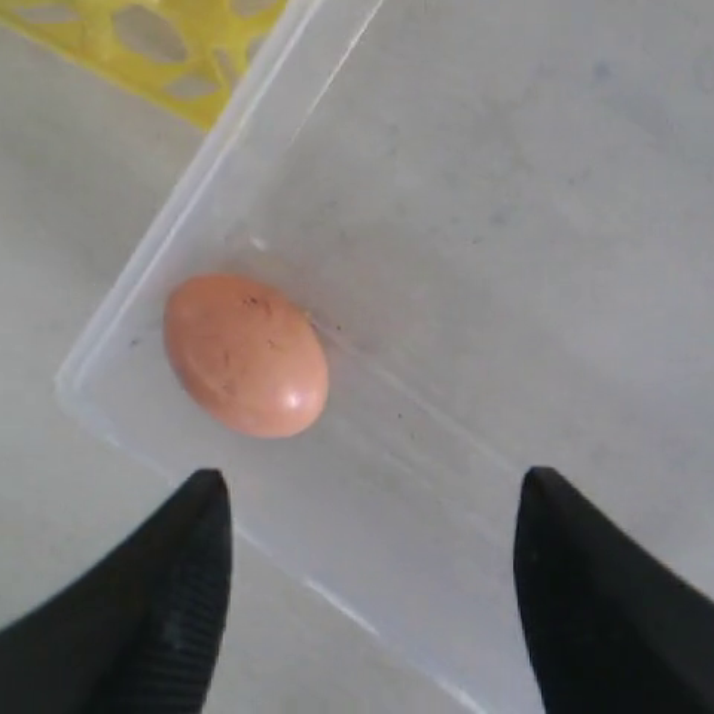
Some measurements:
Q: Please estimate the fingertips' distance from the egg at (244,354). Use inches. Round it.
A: About 4 in straight-line.
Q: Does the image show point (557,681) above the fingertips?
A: No.
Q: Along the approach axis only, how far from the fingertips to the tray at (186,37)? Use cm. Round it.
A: About 15 cm along the axis.
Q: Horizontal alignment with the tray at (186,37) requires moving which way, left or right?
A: Left, judging by the image.
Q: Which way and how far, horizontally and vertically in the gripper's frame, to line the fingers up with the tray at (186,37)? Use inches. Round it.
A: Move the gripper 2 in to the left and 3 in up.
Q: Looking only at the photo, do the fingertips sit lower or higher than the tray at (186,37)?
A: The fingertips are lower in the photo.
